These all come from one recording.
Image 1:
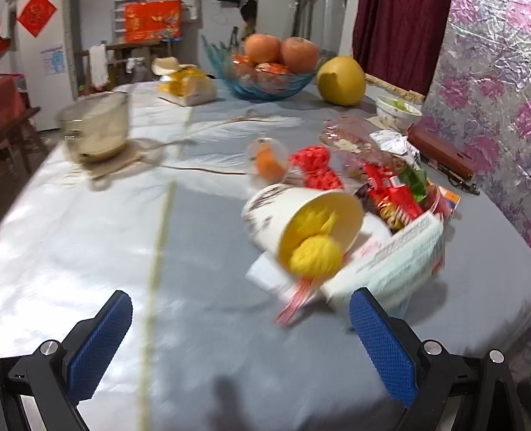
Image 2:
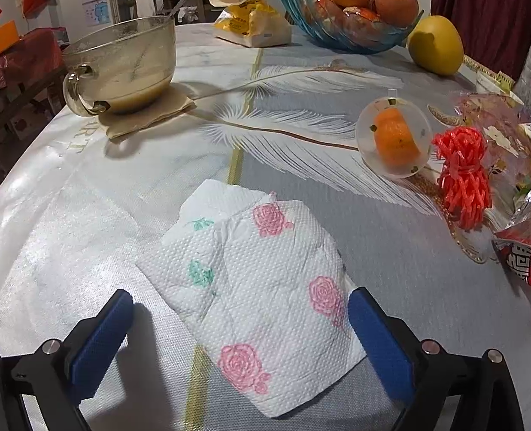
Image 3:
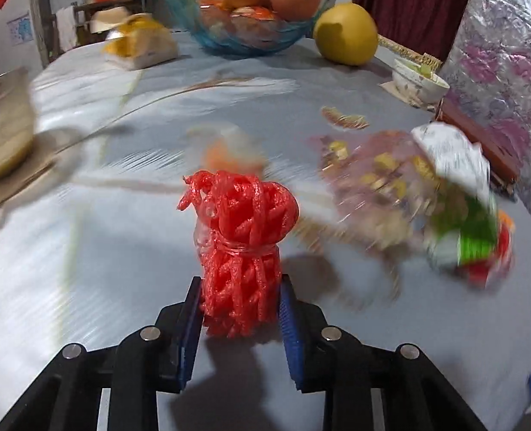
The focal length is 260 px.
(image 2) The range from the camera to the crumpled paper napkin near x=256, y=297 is 11.1 cm.
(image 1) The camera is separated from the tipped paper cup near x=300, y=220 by 17.4 cm.
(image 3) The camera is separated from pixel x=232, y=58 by 36.0 cm.
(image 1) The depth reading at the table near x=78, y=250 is 19.9 cm.
